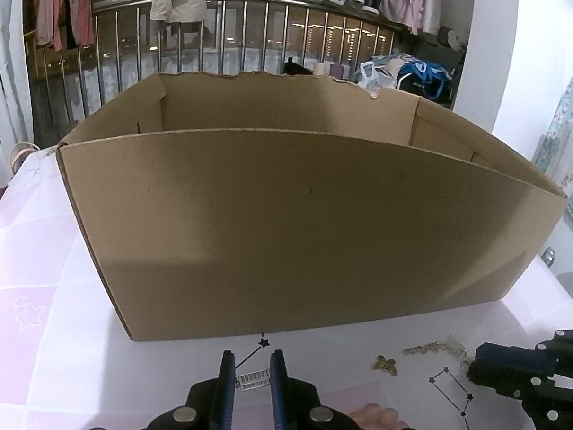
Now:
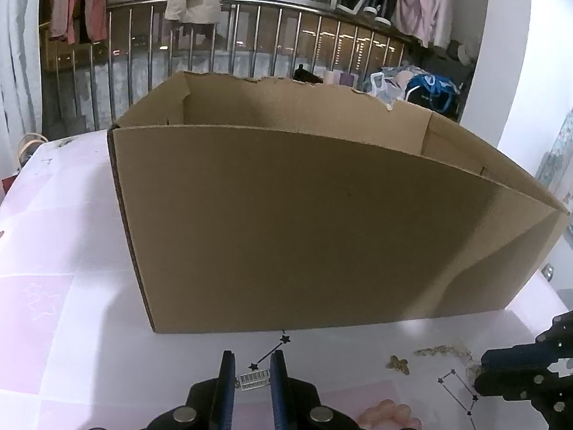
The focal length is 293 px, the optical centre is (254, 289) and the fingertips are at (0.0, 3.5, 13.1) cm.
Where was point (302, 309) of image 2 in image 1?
[280, 312]
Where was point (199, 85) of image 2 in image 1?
[175, 85]
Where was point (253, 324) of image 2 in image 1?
[231, 328]
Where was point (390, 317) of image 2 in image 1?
[375, 314]
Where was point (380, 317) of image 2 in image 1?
[365, 315]
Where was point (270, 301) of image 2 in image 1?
[243, 305]
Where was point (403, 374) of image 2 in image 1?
[390, 375]
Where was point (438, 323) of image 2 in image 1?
[430, 317]
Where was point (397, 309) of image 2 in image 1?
[384, 306]
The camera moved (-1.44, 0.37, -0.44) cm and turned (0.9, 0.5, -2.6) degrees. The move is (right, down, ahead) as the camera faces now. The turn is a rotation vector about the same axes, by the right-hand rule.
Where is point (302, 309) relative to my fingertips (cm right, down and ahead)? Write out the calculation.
Same point in image 1: (280, 312)
Lens distortion: small
With the camera's turn undone = (280, 312) rotated by (-0.9, -0.5, 2.6) degrees = (276, 318)
Parallax in x = 276 - 302 = -26 px
Pixels from centre = 276 - 254 = 22 px
Depth = (focal length · move right - pixels from centre · move ahead) / parallax = (293 · (-1.44) - 22 · (-0.44)) / (-26) = (-421.92 - (-9.68)) / (-26) = -412.24 / (-26) = 15.9 cm
Right of the camera = (x - centre x) · depth / focal length = (302 - 254) · 15.9 / 293 = 2.6 cm
Down from the camera = (y - centre y) · depth / focal length = (309 - 289) · 15.9 / 293 = 1.1 cm
Offset = (right, down, depth) - fingertips = (2.6, 1.1, 15.9) - (0.0, 3.5, 13.1) = (2.6, -2.4, 2.8) cm
Is that point where the fingertips would close? no
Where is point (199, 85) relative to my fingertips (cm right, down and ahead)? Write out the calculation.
Same point in image 1: (175, 85)
Lens distortion: too large to triangulate
Depth ≈ 22.9 cm
Right of the camera ≈ -5.2 cm
Down from the camera ≈ -19.7 cm
Offset = (right, down, depth) - fingertips = (-5.2, -19.7, 22.9) - (0.0, 3.5, 13.1) = (-5.2, -23.2, 9.8) cm
Is that point where the fingertips would close? no
